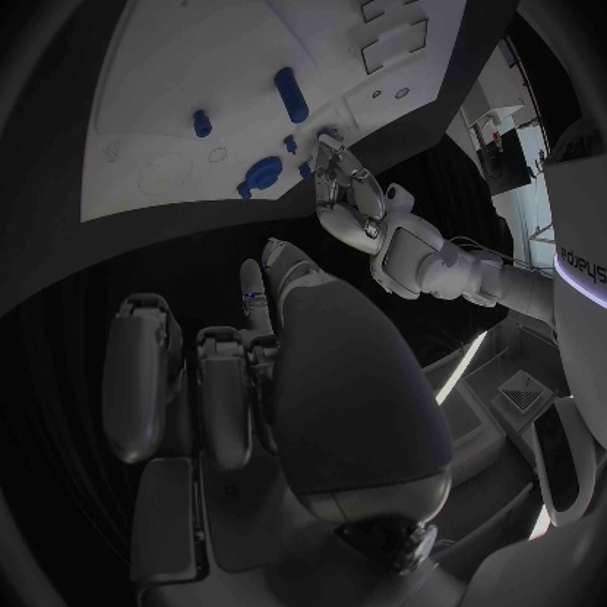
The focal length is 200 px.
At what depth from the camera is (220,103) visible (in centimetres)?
11.8

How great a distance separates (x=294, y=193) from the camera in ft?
1.61

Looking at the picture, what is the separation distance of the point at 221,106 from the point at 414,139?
1.757 ft

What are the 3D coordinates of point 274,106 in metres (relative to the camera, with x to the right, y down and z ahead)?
(-0.027, -0.151, 0.151)

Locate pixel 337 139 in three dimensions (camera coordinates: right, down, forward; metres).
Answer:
(0.057, -0.220, 0.285)

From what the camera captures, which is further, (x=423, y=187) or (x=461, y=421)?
(x=461, y=421)

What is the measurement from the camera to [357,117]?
24.1 cm

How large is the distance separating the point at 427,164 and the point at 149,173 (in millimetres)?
1414

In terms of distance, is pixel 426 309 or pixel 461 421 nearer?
pixel 426 309

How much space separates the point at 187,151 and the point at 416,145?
62.8cm

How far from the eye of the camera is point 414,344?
1.15m

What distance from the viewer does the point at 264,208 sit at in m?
0.48

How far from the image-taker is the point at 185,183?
0.676ft

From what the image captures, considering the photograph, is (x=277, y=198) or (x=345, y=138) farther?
(x=277, y=198)

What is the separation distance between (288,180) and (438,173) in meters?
1.19

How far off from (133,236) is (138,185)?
115 mm

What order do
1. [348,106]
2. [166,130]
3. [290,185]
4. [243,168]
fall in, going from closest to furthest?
[166,130], [348,106], [243,168], [290,185]

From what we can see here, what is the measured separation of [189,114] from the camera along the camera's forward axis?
0.11 meters

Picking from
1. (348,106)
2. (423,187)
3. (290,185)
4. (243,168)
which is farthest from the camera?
(423,187)

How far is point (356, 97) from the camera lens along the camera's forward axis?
0.629 ft

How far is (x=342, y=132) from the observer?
0.27 m

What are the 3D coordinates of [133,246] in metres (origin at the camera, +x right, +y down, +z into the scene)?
(-0.283, -0.079, 0.250)

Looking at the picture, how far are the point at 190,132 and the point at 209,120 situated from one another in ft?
0.06
